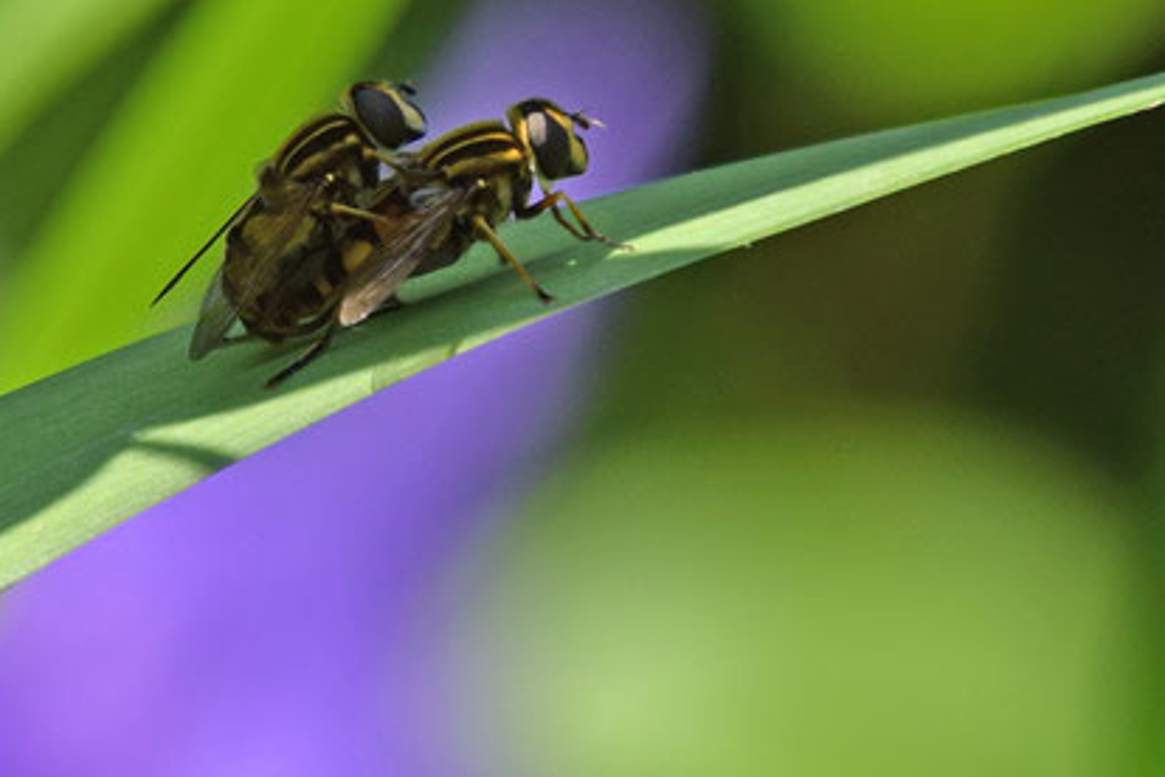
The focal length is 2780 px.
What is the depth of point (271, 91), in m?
0.12
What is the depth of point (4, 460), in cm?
6.8
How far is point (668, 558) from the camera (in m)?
0.14
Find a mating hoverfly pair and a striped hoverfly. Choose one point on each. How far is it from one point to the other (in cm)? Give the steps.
Mating hoverfly pair: pixel (378, 218), depth ≈ 9.3 cm
Striped hoverfly: pixel (448, 215), depth ≈ 9.3 cm
Offset across the image ≈ 0.2 cm
Depth offset = 9.3 - 9.3 = 0.0 cm
Distance = √(offset across the image² + depth offset²) = √(0.2² + 0.0²) = 0.2 cm
